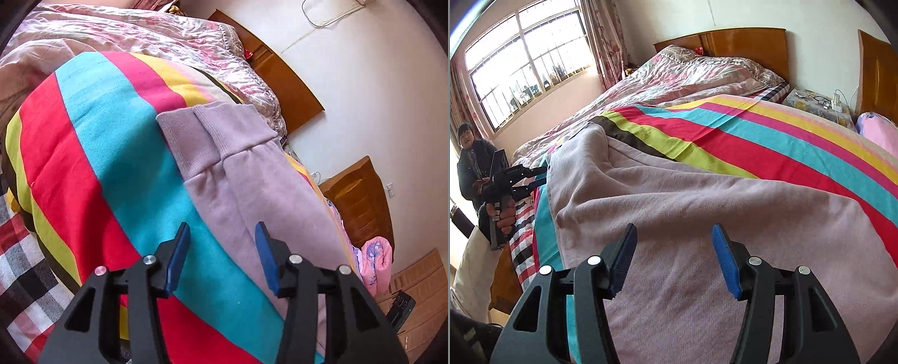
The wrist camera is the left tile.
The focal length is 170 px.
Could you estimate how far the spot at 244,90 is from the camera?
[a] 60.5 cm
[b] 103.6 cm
b
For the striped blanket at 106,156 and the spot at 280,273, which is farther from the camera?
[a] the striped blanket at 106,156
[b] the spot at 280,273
a
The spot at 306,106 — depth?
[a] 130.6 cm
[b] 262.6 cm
a
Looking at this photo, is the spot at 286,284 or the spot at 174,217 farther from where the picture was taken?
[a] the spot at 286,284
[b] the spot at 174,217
b
